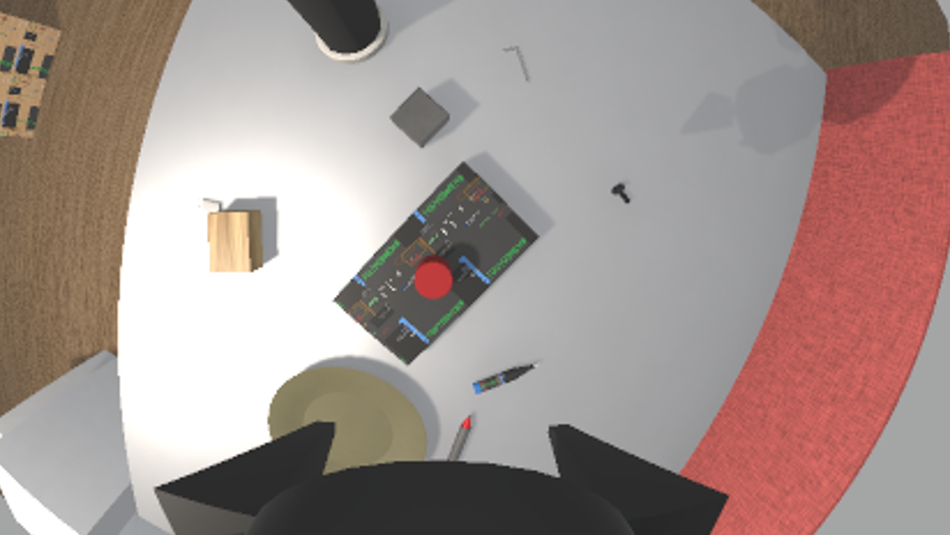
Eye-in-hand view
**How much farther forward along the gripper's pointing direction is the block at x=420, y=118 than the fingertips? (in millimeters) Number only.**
308

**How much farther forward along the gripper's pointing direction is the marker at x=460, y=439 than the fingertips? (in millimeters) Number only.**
356

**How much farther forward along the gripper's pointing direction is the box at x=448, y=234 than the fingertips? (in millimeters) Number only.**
325

